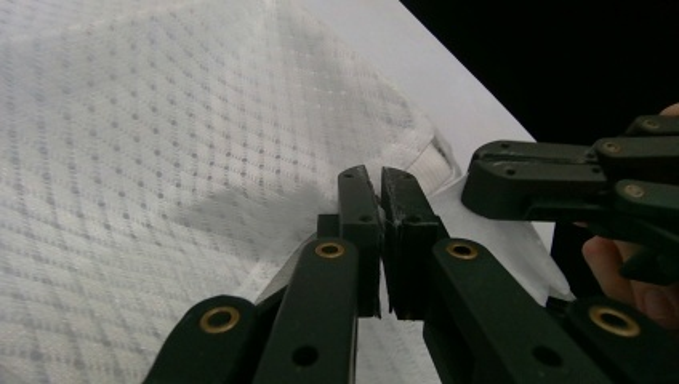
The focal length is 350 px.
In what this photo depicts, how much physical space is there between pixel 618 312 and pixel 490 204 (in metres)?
0.068

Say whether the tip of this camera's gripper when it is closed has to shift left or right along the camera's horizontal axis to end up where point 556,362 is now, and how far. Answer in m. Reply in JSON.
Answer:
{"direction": "right", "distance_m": 0.018}

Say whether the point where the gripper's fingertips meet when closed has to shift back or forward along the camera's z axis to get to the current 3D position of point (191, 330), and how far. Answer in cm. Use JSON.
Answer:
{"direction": "back", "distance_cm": 5.6}

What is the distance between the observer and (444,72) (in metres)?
0.303

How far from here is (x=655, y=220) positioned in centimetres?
10.3

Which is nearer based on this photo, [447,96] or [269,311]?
[269,311]

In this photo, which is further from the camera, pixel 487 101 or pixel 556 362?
pixel 487 101

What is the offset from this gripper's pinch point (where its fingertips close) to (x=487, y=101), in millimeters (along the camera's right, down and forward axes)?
(127, -86, 210)

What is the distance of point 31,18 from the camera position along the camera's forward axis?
12.8 centimetres

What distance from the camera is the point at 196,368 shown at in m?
0.048

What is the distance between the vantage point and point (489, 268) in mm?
64

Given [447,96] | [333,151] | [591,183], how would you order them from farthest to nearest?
[447,96], [333,151], [591,183]

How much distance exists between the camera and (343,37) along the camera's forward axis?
247 millimetres

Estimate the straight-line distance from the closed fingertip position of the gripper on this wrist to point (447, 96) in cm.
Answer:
20.6

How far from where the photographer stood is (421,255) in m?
0.075

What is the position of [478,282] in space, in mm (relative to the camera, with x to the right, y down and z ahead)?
(24, 15, 59)

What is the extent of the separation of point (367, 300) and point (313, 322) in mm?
24

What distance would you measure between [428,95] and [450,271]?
229mm

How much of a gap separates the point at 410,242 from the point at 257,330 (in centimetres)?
3.6

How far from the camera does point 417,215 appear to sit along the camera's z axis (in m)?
0.079

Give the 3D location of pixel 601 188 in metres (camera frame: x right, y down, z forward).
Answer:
(0.081, -0.001, 0.106)

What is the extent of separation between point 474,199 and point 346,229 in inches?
2.51

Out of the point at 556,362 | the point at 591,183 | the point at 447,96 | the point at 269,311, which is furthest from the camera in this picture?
the point at 447,96

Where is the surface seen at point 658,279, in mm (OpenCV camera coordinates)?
(112, 30, 121)

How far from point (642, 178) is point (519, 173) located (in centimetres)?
4.6

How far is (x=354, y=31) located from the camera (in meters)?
0.258

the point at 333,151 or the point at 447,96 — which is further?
the point at 447,96
